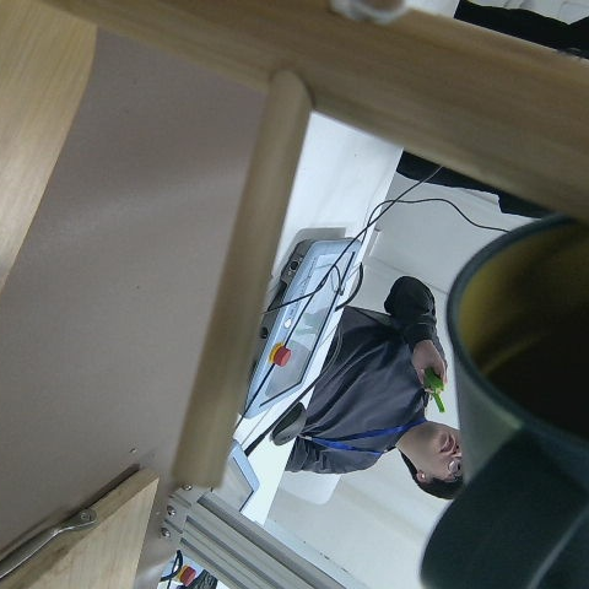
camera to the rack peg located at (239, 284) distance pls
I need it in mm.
111 millimetres.
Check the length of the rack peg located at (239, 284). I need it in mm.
85 millimetres.
